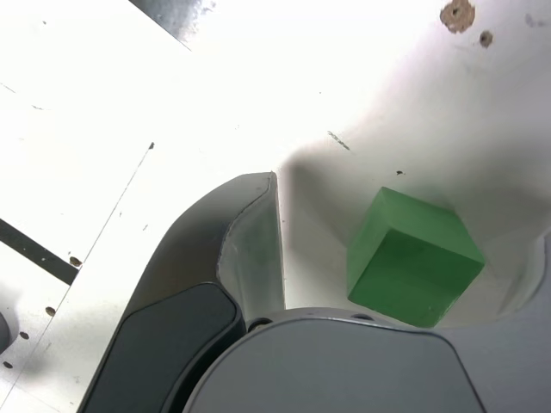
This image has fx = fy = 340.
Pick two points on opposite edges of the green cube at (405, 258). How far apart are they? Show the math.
Actual size: about 5.6 cm
Edges: (353, 238), (470, 283)
Size in the image = sqrt((470 - 353)^2 + (283 - 238)^2) = 125 px
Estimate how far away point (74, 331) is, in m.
0.263
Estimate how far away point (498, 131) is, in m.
0.140
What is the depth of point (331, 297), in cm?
19.7
